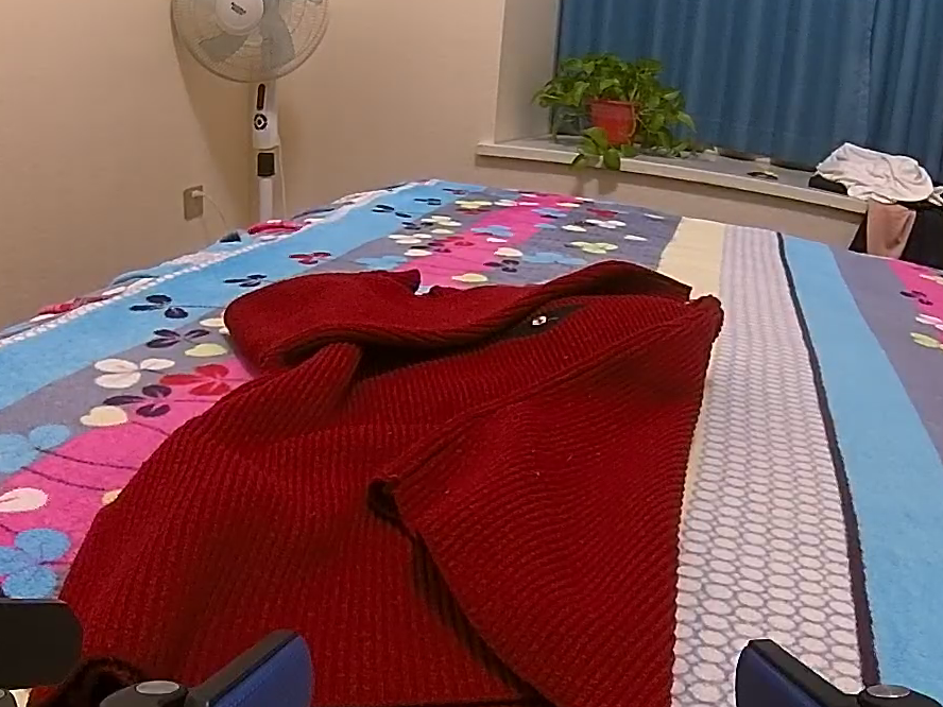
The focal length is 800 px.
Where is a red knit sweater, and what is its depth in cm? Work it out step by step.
Location: (446, 483)
Opposite edges: (126, 485), (675, 556)
Apparent span = √((675 − 126)² + (556 − 485)²) = 554 px
Physical span ≈ 28.3 cm
Depth = focal length × physical span / apparent span = 800 × 28.3 / 554 = 40.9 cm
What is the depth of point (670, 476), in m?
0.486
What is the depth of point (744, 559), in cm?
44.8
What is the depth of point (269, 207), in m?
2.047
